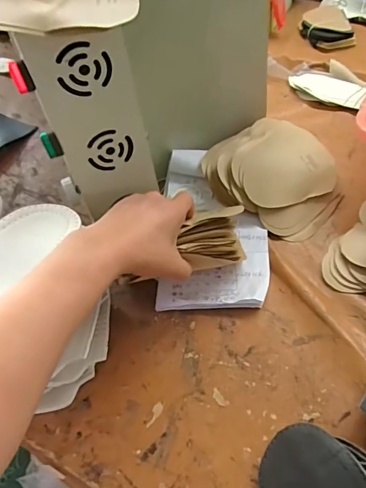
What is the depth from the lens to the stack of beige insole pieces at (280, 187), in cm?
58.3
